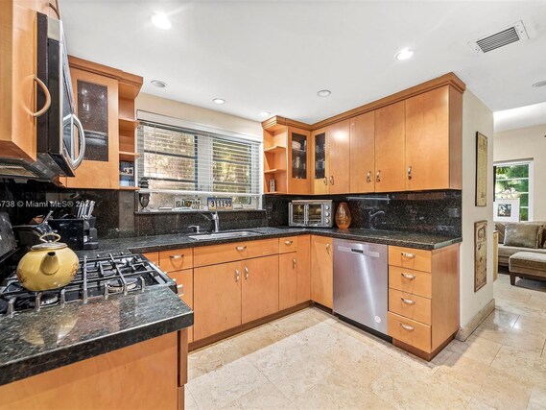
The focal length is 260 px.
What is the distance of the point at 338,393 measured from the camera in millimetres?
1688

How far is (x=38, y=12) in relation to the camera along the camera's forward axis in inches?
30.6

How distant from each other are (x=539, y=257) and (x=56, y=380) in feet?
17.0

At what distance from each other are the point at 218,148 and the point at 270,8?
1.83 meters

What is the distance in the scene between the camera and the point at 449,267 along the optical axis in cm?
216

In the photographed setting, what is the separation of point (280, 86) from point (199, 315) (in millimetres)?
2151

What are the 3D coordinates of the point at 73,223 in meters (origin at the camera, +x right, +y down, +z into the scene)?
(-1.35, 0.12, 1.77)

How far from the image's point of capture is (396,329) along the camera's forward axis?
217cm

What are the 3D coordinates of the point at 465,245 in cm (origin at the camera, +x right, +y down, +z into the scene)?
(180, 37, 234)

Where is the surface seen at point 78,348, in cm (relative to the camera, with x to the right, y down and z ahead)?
(-46, 34, 61)

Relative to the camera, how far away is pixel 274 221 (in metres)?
3.48

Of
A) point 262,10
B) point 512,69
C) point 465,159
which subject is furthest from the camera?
point 465,159

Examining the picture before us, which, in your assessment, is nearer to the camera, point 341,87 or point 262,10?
point 262,10

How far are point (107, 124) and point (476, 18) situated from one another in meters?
2.59

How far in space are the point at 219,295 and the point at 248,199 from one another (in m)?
1.37

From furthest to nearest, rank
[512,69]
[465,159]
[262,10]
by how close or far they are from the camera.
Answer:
[465,159]
[512,69]
[262,10]

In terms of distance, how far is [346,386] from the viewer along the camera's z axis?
1.75 m

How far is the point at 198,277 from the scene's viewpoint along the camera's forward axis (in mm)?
2151

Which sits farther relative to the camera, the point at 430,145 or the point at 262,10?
the point at 430,145

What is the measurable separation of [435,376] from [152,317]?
81.7 inches

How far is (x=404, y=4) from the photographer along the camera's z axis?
1.36 m

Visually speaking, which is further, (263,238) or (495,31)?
(263,238)

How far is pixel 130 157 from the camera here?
233 cm
